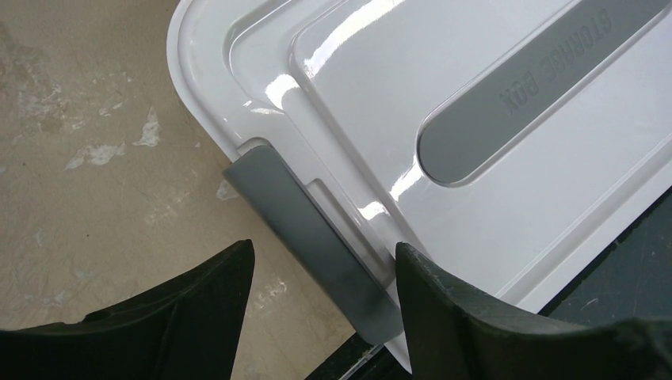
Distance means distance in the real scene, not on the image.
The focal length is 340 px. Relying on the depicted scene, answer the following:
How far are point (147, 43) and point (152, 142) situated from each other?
0.07 metres

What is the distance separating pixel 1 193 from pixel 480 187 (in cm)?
30.9

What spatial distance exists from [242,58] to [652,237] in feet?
1.67

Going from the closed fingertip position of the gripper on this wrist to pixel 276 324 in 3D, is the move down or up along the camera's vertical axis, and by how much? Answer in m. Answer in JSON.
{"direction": "down", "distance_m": 0.095}

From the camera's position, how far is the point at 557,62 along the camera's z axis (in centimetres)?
15.6

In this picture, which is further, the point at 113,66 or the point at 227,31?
the point at 113,66

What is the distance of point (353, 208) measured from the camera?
134mm

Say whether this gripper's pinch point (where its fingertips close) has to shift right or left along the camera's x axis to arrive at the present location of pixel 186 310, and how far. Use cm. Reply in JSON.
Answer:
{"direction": "left", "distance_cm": 3.0}

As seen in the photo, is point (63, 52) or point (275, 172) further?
point (63, 52)

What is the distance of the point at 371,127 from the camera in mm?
139

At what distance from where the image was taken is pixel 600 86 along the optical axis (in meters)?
0.16

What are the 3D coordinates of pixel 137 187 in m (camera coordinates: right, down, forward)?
(-0.154, -0.003, 0.257)

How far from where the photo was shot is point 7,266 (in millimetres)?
242

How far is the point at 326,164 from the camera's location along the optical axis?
0.439ft

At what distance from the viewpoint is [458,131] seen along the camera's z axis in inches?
5.84

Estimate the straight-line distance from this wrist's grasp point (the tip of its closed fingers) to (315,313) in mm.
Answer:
187

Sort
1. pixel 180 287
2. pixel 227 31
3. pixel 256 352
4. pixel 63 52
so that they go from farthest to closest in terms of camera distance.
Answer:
pixel 256 352, pixel 63 52, pixel 227 31, pixel 180 287

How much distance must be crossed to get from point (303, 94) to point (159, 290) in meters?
0.08

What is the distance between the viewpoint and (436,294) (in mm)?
87

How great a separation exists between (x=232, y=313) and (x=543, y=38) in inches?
6.84

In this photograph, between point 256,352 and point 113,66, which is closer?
point 113,66

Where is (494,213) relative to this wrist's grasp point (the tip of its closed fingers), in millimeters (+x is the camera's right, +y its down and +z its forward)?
(78, -14, 9)

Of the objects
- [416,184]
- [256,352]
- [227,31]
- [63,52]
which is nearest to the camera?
[227,31]

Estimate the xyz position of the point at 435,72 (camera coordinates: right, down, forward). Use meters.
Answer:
(0.040, -0.050, 0.143)

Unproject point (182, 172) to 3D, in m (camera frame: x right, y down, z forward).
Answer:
(-0.122, -0.015, 0.264)

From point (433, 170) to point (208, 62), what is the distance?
0.320ft

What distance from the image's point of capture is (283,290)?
0.30 m
